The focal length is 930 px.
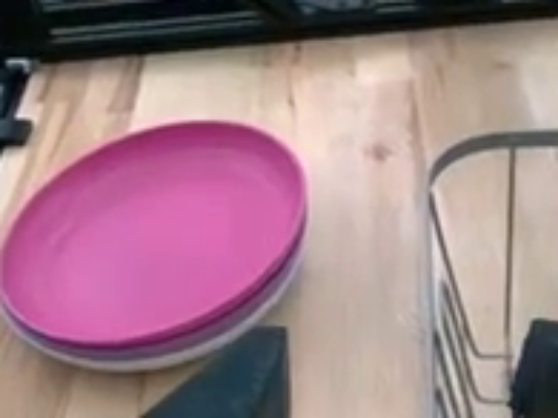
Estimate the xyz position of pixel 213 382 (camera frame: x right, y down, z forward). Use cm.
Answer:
(-0.6, 1.6, 8.9)

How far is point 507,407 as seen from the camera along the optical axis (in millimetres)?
490

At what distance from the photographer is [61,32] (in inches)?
31.33

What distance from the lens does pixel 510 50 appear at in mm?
727

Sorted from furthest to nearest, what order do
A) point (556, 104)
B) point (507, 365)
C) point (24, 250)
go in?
point (556, 104)
point (24, 250)
point (507, 365)

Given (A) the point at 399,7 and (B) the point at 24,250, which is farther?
(A) the point at 399,7

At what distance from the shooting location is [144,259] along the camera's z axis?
1.945 ft

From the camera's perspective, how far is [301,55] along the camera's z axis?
0.757 m

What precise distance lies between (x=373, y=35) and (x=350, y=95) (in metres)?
0.082

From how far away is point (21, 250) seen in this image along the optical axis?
59.0 centimetres

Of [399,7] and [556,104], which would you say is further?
[399,7]

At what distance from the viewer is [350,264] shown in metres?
0.580

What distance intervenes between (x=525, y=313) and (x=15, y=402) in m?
0.297

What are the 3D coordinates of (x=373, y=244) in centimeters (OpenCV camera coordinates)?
(6.0, 2.3, 59.0)

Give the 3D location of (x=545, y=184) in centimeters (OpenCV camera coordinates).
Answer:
(17.6, -1.6, 61.0)

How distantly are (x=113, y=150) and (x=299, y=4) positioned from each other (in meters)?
0.217

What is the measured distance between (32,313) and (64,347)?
0.141 feet

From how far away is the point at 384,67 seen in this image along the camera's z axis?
733 millimetres

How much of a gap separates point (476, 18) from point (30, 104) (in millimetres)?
368

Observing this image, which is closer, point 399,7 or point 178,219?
point 178,219

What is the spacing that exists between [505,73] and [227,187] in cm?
24.1

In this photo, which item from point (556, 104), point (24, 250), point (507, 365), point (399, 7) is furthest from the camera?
point (399, 7)

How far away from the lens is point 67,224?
0.617 m
